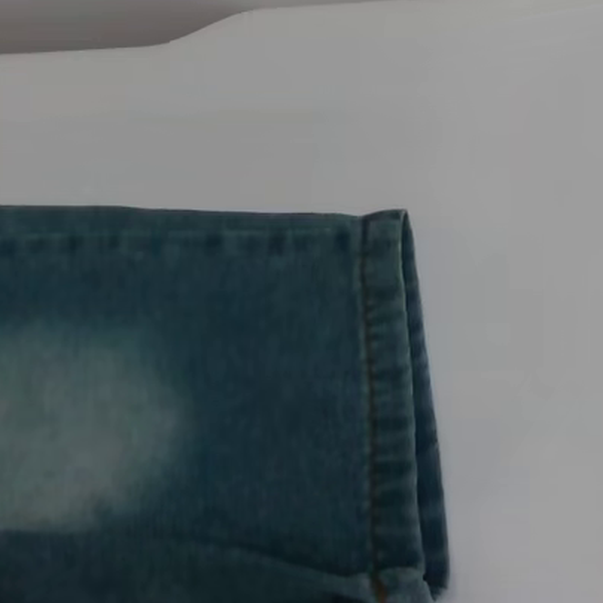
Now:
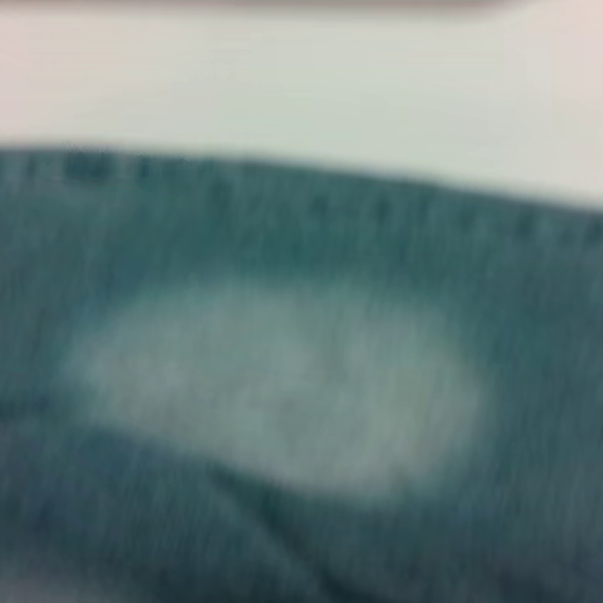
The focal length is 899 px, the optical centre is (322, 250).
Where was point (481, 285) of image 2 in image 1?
[175, 303]
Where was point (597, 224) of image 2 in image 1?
[279, 230]
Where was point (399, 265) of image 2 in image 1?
[94, 296]
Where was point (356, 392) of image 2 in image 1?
[55, 429]
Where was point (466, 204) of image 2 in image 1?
[157, 227]
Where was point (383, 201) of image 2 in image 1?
[74, 235]
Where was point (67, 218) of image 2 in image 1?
out of view
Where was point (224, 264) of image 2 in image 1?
out of view
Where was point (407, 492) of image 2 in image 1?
[108, 519]
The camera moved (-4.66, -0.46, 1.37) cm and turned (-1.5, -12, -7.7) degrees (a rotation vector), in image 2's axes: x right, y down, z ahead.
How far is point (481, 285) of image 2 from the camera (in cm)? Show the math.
Match in image 1: (175, 303)
Lens distortion: small
Without the rotation = (175, 303) rotated by (1.5, 12, 7.7) degrees = (360, 272)
Shift in x = 360 - 481 = -121 px
Pixels from centre = 360 - 322 = 38 px
Depth = (focal length * move right - pixels from centre * move ahead) / shift = (899 * (-4.66) - 38 * 1.37) / (-121) = (-4189.34 - 52.06) / (-121) = -4241.4 / (-121) = 35.1 cm
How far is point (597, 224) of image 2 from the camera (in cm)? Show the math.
Match in image 1: (279, 230)
Lens distortion: small
Without the rotation = (279, 230) rotated by (1.5, 12, 7.7) degrees = (473, 213)
Shift in x = 473 - 597 = -124 px
Pixels from centre = 473 - 322 = 151 px
Depth = (focal length * move right - pixels from centre * move ahead) / shift = (899 * (-4.66) - 151 * 1.37) / (-124) = (-4189.34 - 206.87) / (-124) = -4396.21 / (-124) = 35.5 cm
